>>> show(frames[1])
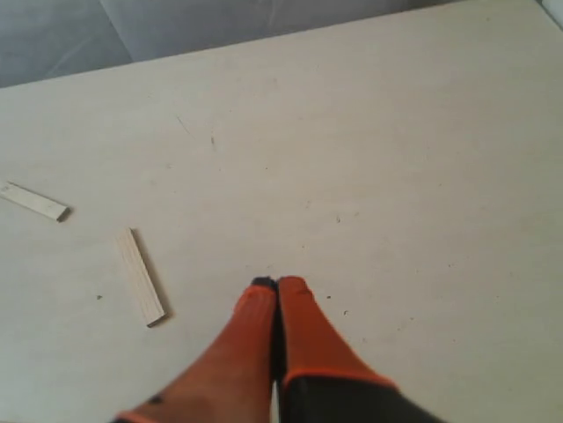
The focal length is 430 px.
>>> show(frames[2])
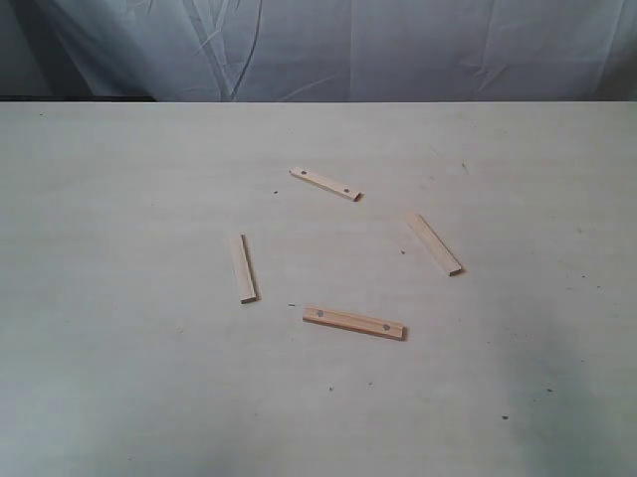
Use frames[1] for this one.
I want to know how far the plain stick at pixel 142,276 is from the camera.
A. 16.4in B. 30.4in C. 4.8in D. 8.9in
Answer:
A. 16.4in
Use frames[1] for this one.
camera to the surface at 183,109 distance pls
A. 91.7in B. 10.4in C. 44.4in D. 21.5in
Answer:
D. 21.5in
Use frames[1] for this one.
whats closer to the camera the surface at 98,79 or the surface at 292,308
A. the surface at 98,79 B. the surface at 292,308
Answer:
B. the surface at 292,308
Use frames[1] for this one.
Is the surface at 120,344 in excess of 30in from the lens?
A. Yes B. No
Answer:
B. No
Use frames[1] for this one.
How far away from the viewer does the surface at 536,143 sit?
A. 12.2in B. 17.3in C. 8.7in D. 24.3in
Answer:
B. 17.3in
